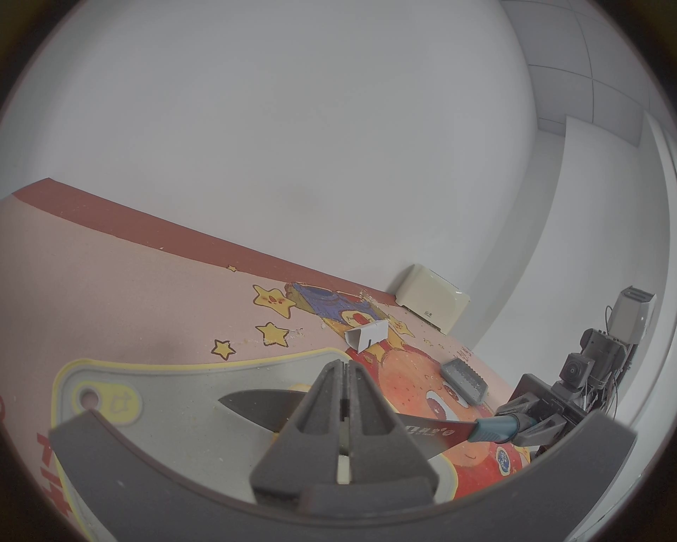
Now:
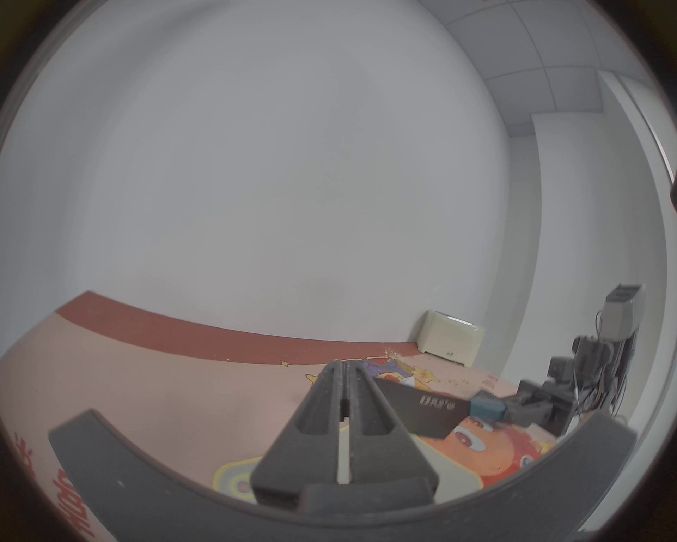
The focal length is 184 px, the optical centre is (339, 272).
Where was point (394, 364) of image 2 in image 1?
[367, 306]
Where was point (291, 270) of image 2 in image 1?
[265, 165]
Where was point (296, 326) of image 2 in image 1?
[260, 236]
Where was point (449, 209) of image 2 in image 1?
[461, 163]
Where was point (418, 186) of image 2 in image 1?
[434, 123]
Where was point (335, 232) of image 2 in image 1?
[328, 134]
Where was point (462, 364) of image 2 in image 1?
[439, 329]
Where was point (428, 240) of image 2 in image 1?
[432, 186]
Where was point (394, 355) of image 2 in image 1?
[369, 298]
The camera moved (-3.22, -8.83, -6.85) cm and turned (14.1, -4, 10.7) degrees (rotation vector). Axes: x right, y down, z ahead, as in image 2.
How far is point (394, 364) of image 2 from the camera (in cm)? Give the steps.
Match in image 1: (367, 306)
Lens distortion: too large to triangulate
Estimated depth ≈ 46.7 cm
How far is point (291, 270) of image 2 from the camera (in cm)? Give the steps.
Match in image 1: (265, 165)
Lens distortion: too large to triangulate
Estimated depth ≈ 41.0 cm
